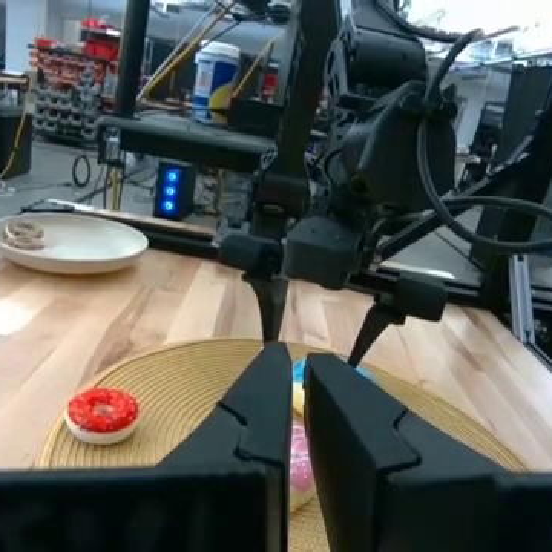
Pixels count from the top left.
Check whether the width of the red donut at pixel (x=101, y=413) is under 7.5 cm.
yes
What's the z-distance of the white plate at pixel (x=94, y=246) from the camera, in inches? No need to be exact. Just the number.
27
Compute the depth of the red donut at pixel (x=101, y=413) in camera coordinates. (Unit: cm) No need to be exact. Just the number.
33
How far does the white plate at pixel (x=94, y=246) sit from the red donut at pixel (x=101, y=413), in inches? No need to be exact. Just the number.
16
